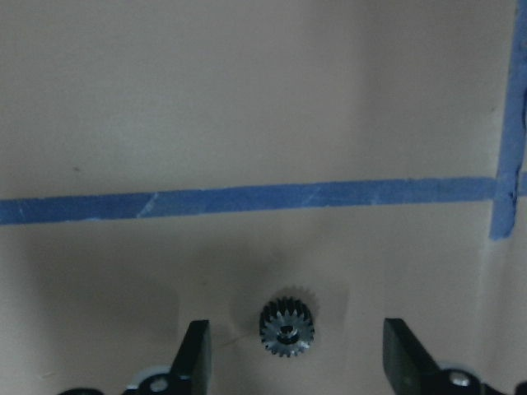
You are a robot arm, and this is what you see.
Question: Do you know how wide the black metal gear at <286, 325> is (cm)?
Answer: 2.2 cm.

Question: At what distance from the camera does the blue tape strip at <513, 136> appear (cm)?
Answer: 14.4 cm.

